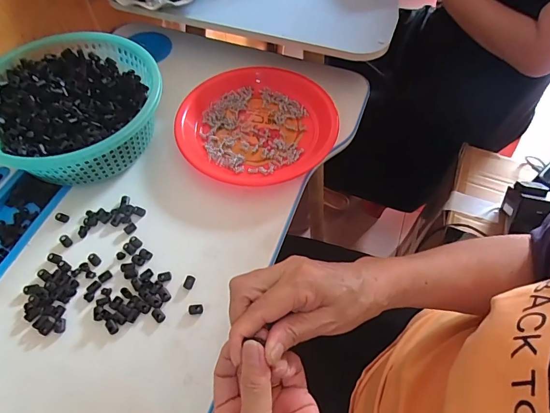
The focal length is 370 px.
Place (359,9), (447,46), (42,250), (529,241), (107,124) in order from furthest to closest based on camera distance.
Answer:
(447,46) > (359,9) > (107,124) > (42,250) > (529,241)

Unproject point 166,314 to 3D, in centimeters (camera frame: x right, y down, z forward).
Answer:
(-12.2, 12.1, 41.6)

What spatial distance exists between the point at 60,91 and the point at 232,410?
48.9cm

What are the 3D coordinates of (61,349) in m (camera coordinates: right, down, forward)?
(-0.231, 0.155, 0.402)

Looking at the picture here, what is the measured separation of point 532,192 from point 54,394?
29.45 inches

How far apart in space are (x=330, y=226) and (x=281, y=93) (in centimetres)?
75.2

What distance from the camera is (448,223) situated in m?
0.686

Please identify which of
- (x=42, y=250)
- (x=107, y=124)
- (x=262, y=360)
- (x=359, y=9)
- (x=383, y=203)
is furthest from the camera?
(x=383, y=203)

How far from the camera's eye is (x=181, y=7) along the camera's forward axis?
0.609m

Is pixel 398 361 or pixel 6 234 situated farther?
pixel 6 234

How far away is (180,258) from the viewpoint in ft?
1.480

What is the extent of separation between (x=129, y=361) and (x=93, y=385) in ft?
0.134

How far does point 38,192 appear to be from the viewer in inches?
20.76

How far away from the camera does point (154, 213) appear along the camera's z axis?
1.606ft

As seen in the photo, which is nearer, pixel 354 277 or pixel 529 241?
pixel 354 277

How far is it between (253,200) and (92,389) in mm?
270

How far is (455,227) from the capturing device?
0.676 meters

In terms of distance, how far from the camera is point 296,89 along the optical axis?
1.920 feet

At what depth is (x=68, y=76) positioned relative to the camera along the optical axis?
1.823ft

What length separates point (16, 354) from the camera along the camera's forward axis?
0.403m

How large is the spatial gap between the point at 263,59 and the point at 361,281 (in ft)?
1.697

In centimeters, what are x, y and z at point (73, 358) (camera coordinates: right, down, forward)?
(-21.6, 16.2, 39.8)

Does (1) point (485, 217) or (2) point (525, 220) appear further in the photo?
(1) point (485, 217)
